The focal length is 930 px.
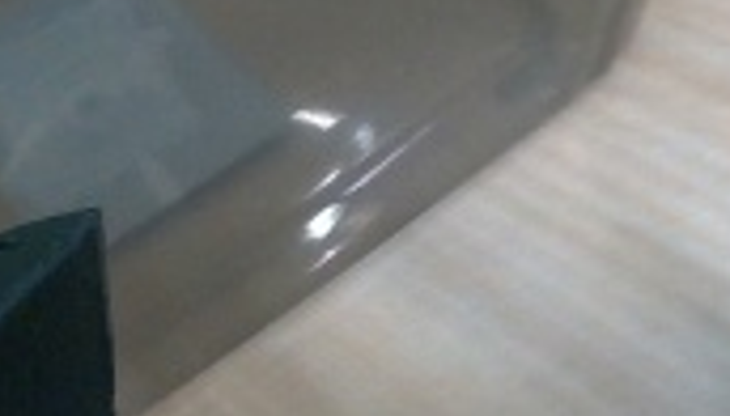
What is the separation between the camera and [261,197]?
0.17 meters

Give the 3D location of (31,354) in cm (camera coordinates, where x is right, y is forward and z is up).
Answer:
(-2.7, 7.5, -1.2)

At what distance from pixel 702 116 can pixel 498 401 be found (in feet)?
0.23

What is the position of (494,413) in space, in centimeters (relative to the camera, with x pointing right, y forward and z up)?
(2.0, 14.3, -3.2)

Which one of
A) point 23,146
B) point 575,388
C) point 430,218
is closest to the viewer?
point 575,388

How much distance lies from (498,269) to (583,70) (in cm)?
4.9

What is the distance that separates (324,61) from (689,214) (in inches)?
3.05

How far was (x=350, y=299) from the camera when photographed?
15.8cm

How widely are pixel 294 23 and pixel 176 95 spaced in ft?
0.10

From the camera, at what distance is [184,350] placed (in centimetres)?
15.5

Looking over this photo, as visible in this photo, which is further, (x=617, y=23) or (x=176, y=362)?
(x=617, y=23)

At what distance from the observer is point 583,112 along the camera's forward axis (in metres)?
0.18

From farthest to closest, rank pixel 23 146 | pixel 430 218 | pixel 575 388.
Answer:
pixel 23 146, pixel 430 218, pixel 575 388

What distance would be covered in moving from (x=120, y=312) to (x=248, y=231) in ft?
0.09

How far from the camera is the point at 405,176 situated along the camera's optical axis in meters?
0.17

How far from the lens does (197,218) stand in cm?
17.0

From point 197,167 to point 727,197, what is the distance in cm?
9.8

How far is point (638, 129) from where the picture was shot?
0.564ft

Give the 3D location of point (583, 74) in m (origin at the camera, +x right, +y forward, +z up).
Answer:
(0.043, 0.181, 0.026)

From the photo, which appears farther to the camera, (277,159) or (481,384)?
(277,159)

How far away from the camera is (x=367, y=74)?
0.609 ft

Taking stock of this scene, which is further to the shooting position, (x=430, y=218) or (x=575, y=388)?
(x=430, y=218)

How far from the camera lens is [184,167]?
17.8cm
